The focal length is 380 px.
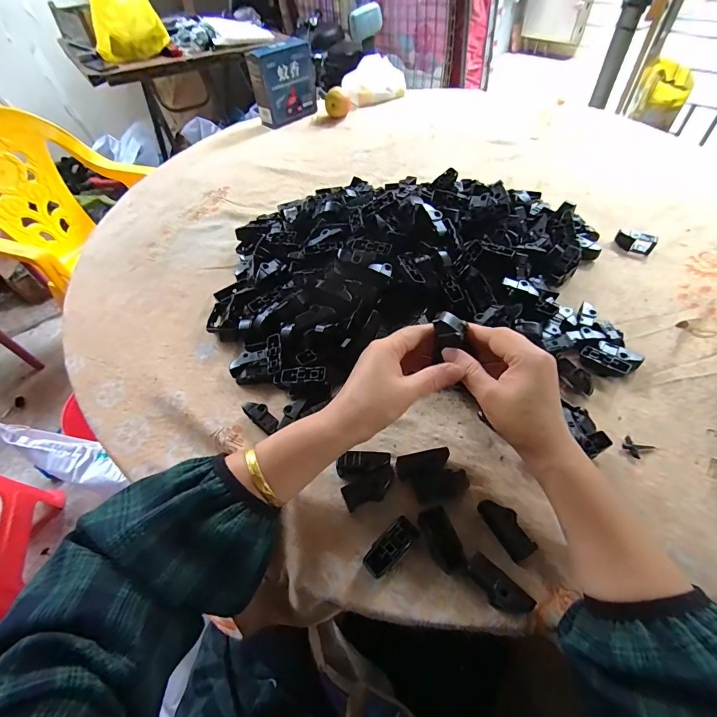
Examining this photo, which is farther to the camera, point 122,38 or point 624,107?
point 624,107

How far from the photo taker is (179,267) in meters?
0.570

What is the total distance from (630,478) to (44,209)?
186.1cm

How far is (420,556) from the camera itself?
303mm

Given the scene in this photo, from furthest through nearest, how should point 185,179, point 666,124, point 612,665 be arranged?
point 666,124 > point 185,179 > point 612,665

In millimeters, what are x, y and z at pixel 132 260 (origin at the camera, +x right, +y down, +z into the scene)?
(-349, -150, 579)

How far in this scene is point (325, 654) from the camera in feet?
1.585

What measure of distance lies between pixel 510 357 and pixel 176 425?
0.330 metres

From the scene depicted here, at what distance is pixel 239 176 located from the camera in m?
0.745

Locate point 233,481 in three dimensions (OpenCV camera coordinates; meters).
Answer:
(-0.094, 0.092, 0.282)

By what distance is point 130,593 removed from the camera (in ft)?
0.795

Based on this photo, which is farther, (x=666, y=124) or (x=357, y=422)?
(x=666, y=124)

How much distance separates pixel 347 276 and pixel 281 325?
9.3 cm

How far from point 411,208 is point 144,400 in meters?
0.373

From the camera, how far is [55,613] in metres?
0.221

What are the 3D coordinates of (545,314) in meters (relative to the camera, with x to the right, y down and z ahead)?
(0.214, -0.050, 0.430)

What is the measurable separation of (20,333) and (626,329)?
2.333 m

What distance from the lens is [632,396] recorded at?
0.396 m

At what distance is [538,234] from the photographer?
514 mm

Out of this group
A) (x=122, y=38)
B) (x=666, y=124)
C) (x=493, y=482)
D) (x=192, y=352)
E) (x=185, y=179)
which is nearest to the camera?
(x=493, y=482)

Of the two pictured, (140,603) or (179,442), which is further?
(179,442)

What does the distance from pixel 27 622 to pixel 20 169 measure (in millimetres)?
1678

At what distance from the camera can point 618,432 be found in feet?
1.211
